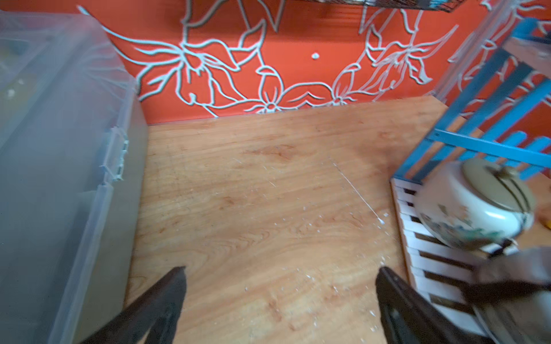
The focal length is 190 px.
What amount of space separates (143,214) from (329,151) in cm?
40.0

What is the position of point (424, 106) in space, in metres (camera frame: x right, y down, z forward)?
(0.502, -0.193, 0.664)

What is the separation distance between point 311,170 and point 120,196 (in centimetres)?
33.5

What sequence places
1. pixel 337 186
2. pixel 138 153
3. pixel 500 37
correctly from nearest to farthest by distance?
1. pixel 138 153
2. pixel 337 186
3. pixel 500 37

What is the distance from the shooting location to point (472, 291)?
0.274 metres

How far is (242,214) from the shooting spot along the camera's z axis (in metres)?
0.349

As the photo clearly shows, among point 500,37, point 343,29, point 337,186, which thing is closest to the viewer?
point 337,186

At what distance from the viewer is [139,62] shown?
1.291 feet

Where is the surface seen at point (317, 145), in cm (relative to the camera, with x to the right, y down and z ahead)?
(9.8, -5.0, 48.7)

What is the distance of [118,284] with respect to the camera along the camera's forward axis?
0.235 metres

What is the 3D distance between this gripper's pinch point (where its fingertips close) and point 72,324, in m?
0.185

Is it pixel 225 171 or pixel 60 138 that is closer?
pixel 60 138

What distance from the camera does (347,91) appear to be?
62.1cm

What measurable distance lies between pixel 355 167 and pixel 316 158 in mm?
93

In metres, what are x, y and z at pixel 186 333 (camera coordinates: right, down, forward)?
(-0.115, 0.195, 0.241)

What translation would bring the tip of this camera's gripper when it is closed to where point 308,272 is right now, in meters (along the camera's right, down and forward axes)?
(0.047, 0.104, 0.204)

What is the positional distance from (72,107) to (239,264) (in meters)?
0.278

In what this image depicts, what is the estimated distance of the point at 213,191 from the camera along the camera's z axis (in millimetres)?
373

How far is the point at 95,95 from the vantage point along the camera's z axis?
0.844ft

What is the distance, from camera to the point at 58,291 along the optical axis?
6.38 inches

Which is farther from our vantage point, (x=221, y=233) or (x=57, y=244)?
(x=221, y=233)

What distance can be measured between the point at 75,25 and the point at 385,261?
56.4cm

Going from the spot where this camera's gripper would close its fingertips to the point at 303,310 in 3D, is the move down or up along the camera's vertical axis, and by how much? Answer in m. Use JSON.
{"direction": "down", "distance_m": 0.137}

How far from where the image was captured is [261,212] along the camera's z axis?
1.166 ft

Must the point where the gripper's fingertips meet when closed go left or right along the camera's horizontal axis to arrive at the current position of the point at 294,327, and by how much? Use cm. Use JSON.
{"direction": "right", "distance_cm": 2.0}

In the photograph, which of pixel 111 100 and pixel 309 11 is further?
pixel 309 11

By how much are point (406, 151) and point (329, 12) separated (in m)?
0.375
